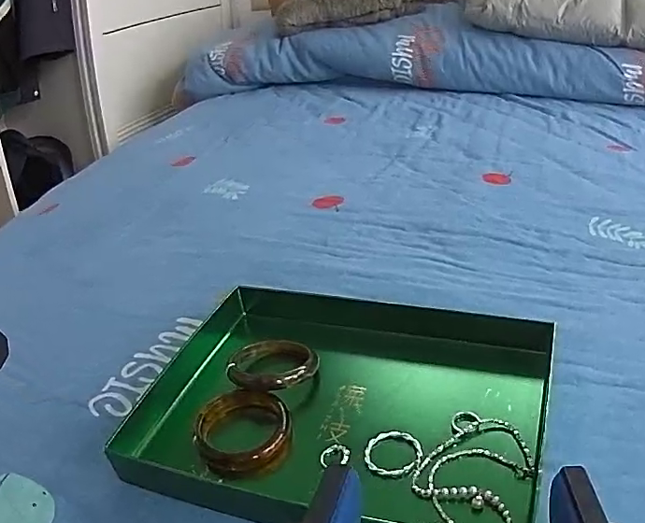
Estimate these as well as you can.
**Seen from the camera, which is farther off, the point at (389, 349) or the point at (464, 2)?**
the point at (464, 2)

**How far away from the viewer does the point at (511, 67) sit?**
122.8 centimeters

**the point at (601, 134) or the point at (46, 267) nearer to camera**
the point at (46, 267)

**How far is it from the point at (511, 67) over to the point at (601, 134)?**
31.6 centimeters

